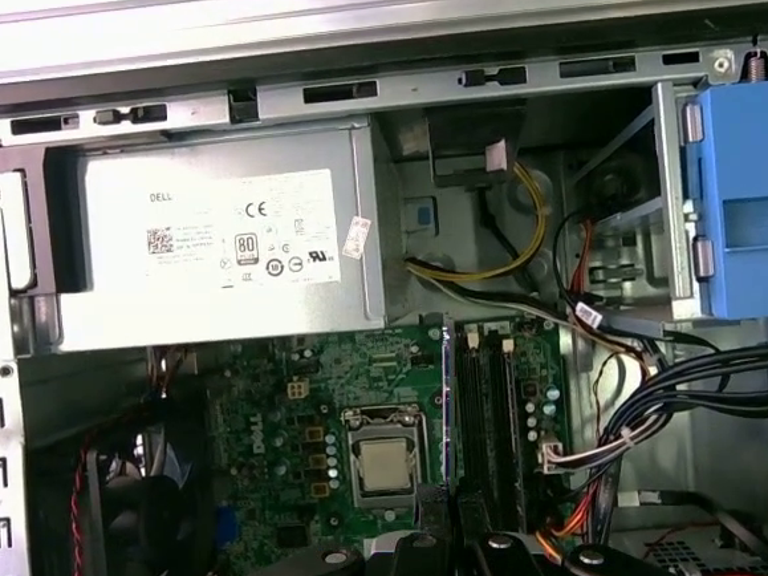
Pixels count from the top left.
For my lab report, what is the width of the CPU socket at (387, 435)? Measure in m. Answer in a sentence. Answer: The breadth of the CPU socket at (387, 435) is about 0.049 m.
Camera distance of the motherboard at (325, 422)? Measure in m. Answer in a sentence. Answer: The scene depth at the motherboard at (325, 422) is 0.342 m.
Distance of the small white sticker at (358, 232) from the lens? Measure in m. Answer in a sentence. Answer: The small white sticker at (358, 232) has a depth from the camera of 0.198 m.
